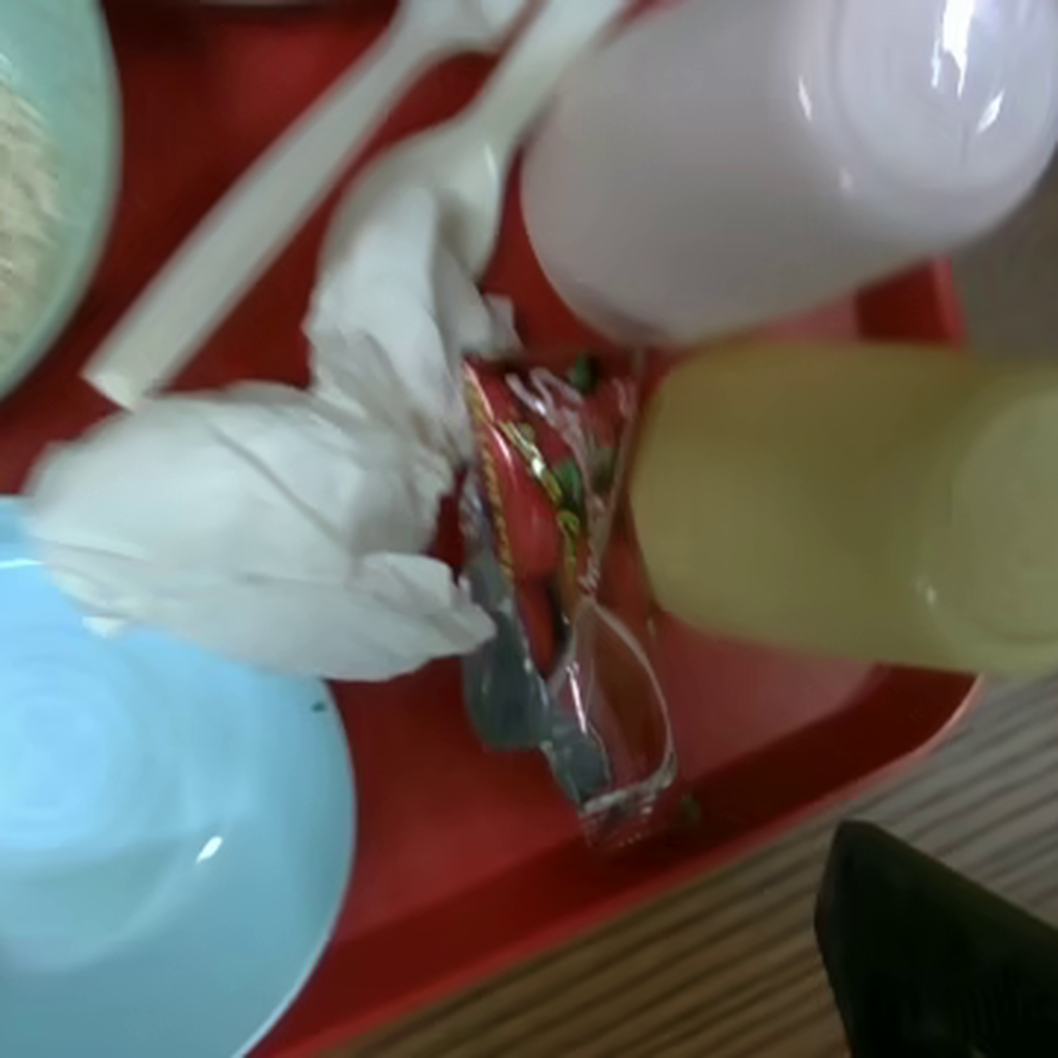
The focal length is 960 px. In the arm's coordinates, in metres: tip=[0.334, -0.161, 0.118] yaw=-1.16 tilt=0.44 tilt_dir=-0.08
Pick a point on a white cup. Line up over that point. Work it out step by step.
White cup: at (789, 142)
Spot straight below the gripper: (288, 683)
Error right in the image ~ 0.076 m
Error up in the image ~ 0.092 m
Image right, in the arm's axes = (cos(yaw), sin(yaw)) = (cos(-1.16), sin(-1.16)) = (0.399, -0.917)
Image up, in the arm's axes = (-sin(yaw), cos(yaw)) = (0.917, 0.399)
Move = error right * image right + error up * image up = 0.076 * (0.399, -0.917) + 0.092 * (0.917, 0.399) = (0.115, -0.033) m
Goal = tip + move = (0.334, -0.161) + (0.115, -0.033) = (0.449, -0.194) m
Distance to move = sqrt(0.115**2 + (-0.033)**2) = 0.120 m
Lined up before moving (within 0.02 m)? 0.120 >= 0.02, so no
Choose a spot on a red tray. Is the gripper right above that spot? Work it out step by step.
Red tray: at (483, 883)
Spot straight below the gripper: (288, 683)
Error right in the image ~ 0.056 m
Error up in the image ~ -0.065 m
Image right, in the arm's axes = (cos(yaw), sin(yaw)) = (cos(-1.16), sin(-1.16)) = (0.399, -0.917)
Image up, in the arm's axes = (-sin(yaw), cos(yaw)) = (0.917, 0.399)
Move = error right * image right + error up * image up = 0.056 * (0.399, -0.917) + (-0.065) * (0.917, 0.399) = (-0.037, -0.077) m
Goal = tip + move = (0.334, -0.161) + (-0.037, -0.077) = (0.297, -0.238) m
Distance to move = sqrt((-0.037)**2 + (-0.077)**2) = 0.085 m
Lined up (within 0.02 m)? 0.085 >= 0.02, so no
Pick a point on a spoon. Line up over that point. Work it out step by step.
Spoon: at (456, 160)
Spot straight below the gripper: (288, 683)
Error right in the image ~ 0.041 m
Error up in the image ~ 0.107 m
Image right, in the arm's axes = (cos(yaw), sin(yaw)) = (cos(-1.16), sin(-1.16)) = (0.399, -0.917)
Image up, in the arm's axes = (-sin(yaw), cos(yaw)) = (0.917, 0.399)
Move = error right * image right + error up * image up = 0.041 * (0.399, -0.917) + 0.107 * (0.917, 0.399) = (0.114, 0.005) m
Goal = tip + move = (0.334, -0.161) + (0.114, 0.005) = (0.448, -0.156) m
Distance to move = sqrt(0.114**2 + 0.005**2) = 0.114 m
Lined up before moving (within 0.02 m)? 0.114 >= 0.02, so no
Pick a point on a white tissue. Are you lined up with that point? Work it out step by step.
White tissue: at (233, 512)
Spot straight below the gripper: (288, 683)
Error right in the image ~ -0.010 m
Error up in the image ~ 0.032 m
Image right, in the arm's axes = (cos(yaw), sin(yaw)) = (cos(-1.16), sin(-1.16)) = (0.399, -0.917)
Image up, in the arm's axes = (-sin(yaw), cos(yaw)) = (0.917, 0.399)
Move = error right * image right + error up * image up = -0.010 * (0.399, -0.917) + 0.032 * (0.917, 0.399) = (0.025, 0.022) m
Goal = tip + move = (0.334, -0.161) + (0.025, 0.022) = (0.359, -0.139) m
Distance to move = sqrt(0.025**2 + 0.022**2) = 0.033 m
Lined up (within 0.02 m)? 0.033 >= 0.02, so no
